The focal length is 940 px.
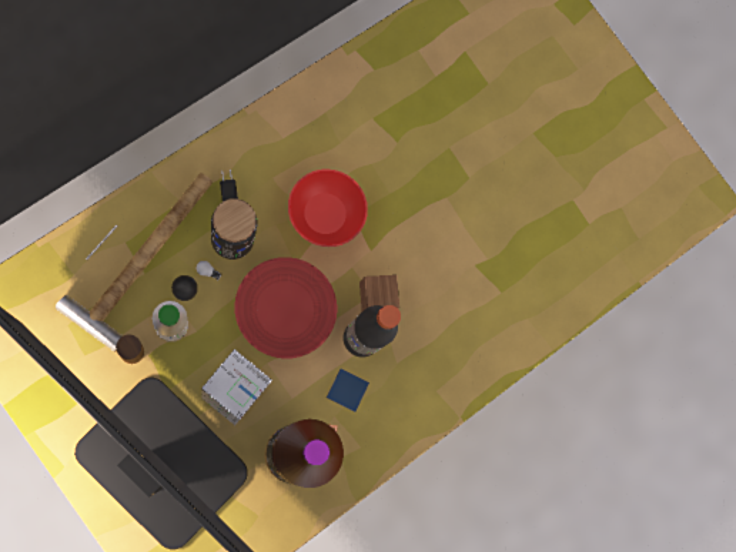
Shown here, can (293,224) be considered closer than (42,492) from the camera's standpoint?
Yes

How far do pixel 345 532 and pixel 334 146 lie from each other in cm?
93.6

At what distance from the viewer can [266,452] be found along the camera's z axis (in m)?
1.39

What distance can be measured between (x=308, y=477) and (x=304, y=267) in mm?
398

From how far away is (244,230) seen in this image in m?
1.35

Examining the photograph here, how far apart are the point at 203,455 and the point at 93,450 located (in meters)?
0.16

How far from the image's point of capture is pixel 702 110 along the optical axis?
2.40 meters

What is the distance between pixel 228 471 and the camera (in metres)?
1.39

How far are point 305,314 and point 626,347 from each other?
1.06m

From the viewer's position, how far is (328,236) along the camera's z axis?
1.49 m

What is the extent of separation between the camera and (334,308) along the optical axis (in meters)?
1.45

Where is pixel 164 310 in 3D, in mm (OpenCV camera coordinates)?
(-288, 48, 1321)

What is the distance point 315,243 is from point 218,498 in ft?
1.36

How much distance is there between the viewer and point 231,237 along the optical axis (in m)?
1.34

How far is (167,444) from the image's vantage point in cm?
138.4

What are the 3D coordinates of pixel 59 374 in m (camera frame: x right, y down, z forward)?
(-0.327, 0.104, 0.978)

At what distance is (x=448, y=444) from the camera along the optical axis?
212.9 cm

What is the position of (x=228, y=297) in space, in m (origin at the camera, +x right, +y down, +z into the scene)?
(-0.216, 0.033, 1.452)

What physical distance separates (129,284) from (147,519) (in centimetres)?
35.2
